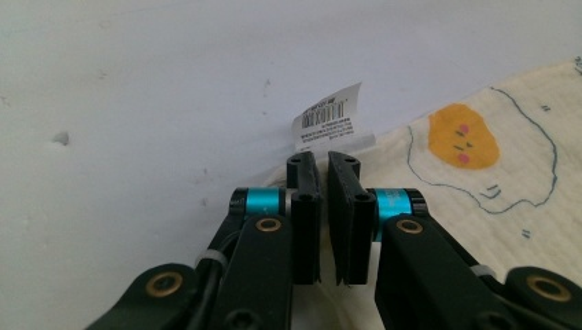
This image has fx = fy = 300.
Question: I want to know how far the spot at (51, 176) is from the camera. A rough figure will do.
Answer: approx. 10 cm

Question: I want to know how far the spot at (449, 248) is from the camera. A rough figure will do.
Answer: approx. 6 cm

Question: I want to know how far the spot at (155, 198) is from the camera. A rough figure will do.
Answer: approx. 11 cm

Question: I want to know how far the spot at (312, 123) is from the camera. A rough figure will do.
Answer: approx. 11 cm

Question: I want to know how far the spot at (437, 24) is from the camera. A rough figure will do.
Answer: approx. 18 cm

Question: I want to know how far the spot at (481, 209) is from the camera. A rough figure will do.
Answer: approx. 12 cm

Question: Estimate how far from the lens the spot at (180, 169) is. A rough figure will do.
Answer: approx. 11 cm

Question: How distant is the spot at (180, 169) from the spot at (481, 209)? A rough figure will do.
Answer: approx. 12 cm

